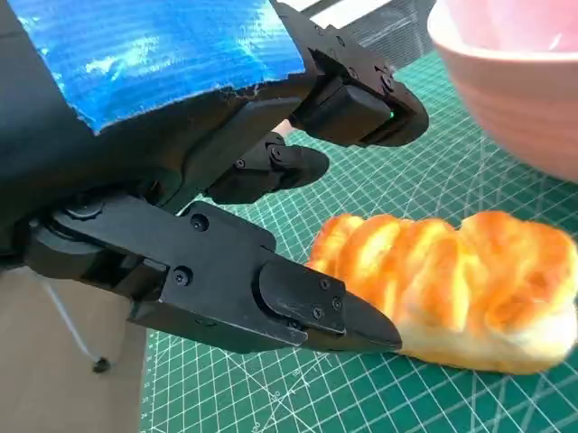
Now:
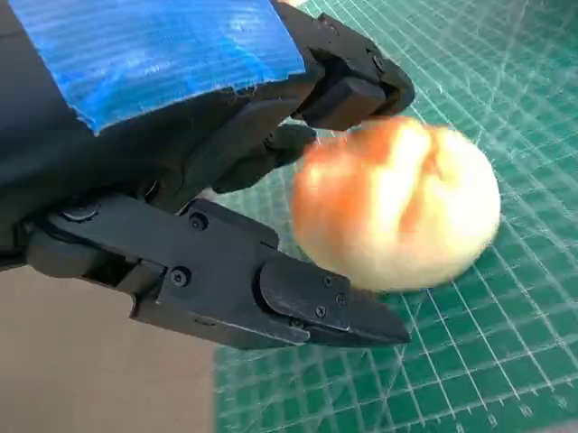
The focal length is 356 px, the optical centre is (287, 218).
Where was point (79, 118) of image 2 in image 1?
on the gripper
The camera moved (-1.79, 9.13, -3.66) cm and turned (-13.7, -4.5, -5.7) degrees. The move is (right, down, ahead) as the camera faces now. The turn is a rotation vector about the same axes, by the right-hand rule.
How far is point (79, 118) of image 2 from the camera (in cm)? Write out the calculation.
In image 1: it moves with the camera, so can't triangulate
Depth ~ 5.3 cm
